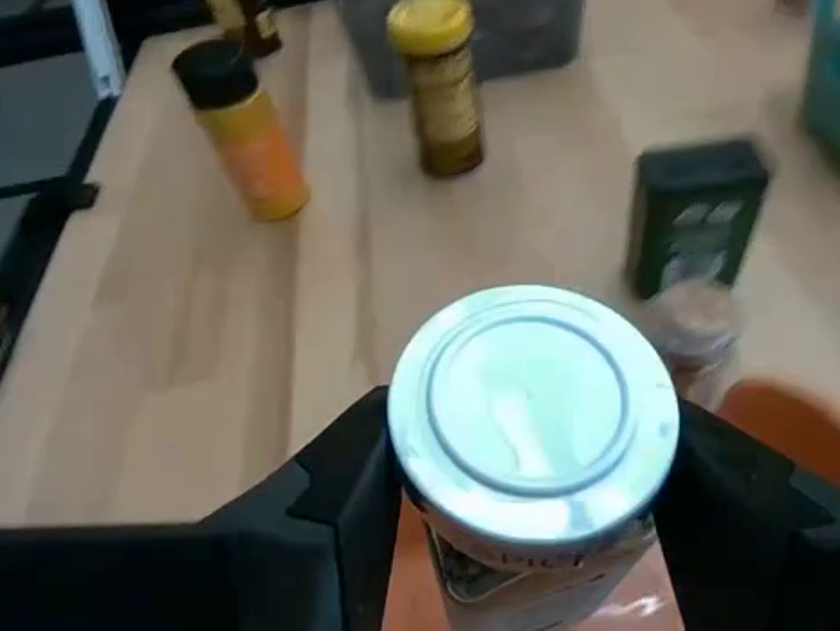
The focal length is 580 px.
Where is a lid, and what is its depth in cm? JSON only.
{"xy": [534, 402], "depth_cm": 8.6}
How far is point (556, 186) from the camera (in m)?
0.391
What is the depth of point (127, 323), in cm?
36.5
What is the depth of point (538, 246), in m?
0.359
